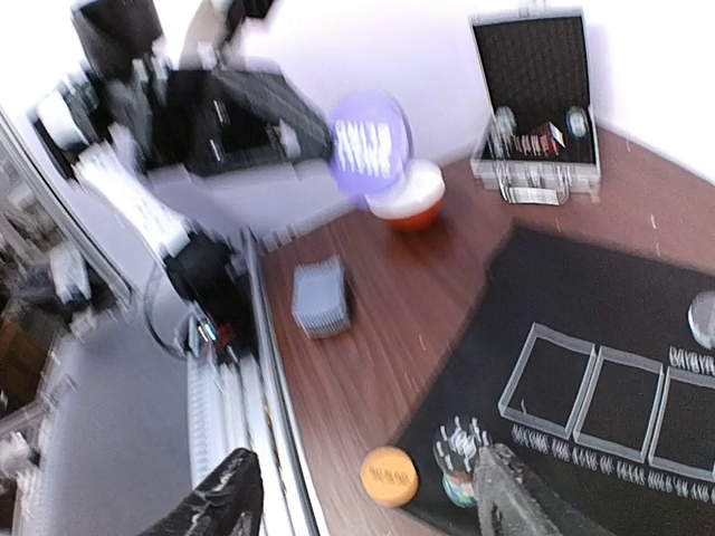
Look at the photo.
<question>If you scatter-plot the objects' pixel coordinates on matplotlib's default y-up axes without inverting them, which of the orange disc at (388, 474) or the purple disc at (369, 123) is plotted lower?</question>
<answer>The purple disc</answer>
<question>If this scene were split into depth-ordered layers for compositing, would the layer for the purple disc at (369, 123) sit below the layer for the orange disc at (388, 474)?</question>
<answer>No</answer>
<question>If the orange disc at (388, 474) were put where the purple disc at (369, 123) is and the purple disc at (369, 123) where the orange disc at (388, 474) is, would the purple disc at (369, 123) be moving away from the camera?</question>
<answer>Yes</answer>
<question>Treating the image as a 2D array with row 0 at the bottom, is the orange disc at (388, 474) in a lower-numbered row than the purple disc at (369, 123)?</question>
<answer>Yes</answer>
